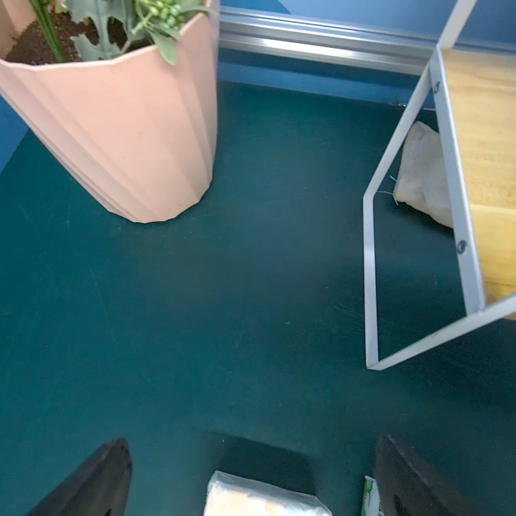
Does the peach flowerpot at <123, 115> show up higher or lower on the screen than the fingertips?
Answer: Higher.
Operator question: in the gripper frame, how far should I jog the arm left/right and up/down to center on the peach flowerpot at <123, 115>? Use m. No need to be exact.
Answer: 0.09 metres left, 0.09 metres up.
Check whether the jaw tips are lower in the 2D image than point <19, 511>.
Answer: No.
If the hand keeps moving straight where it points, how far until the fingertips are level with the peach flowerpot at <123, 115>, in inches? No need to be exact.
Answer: 7 inches.
